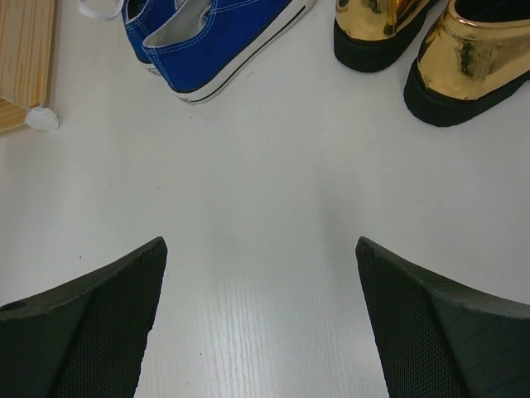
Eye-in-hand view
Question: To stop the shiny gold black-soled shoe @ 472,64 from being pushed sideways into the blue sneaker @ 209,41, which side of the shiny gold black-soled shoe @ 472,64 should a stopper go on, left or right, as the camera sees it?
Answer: left

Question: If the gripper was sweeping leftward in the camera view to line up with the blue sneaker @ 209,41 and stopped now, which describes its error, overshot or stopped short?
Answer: stopped short

